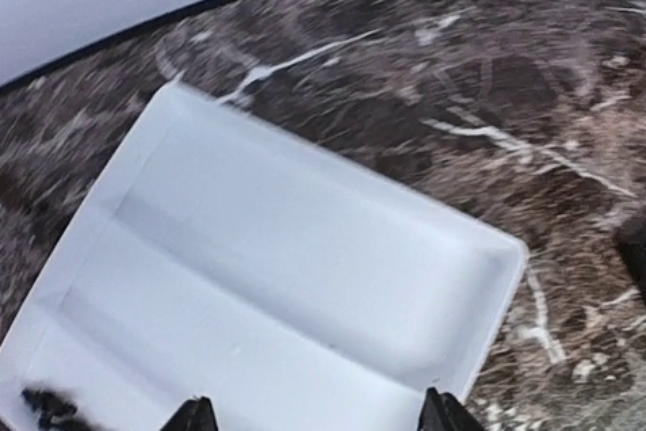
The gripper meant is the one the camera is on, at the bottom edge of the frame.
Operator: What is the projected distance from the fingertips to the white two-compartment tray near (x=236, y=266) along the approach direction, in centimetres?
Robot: 18.3
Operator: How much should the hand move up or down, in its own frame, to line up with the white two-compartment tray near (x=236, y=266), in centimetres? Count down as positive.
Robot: 8.9
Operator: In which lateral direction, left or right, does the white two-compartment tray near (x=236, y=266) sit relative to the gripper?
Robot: left
